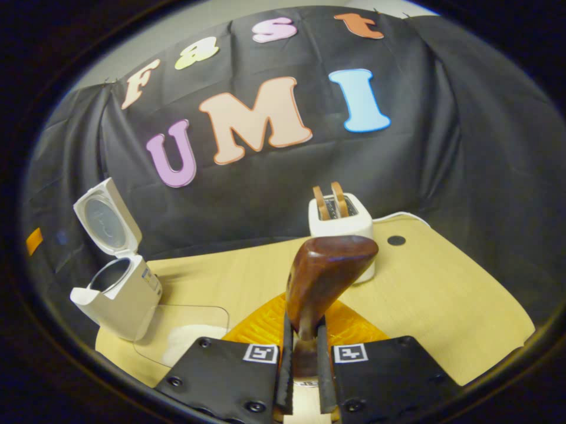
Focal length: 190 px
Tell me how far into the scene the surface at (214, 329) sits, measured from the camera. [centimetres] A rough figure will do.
33 centimetres.
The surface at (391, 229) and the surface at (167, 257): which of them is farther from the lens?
The surface at (167, 257).
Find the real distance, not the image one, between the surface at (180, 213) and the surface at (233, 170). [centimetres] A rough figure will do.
32 centimetres.
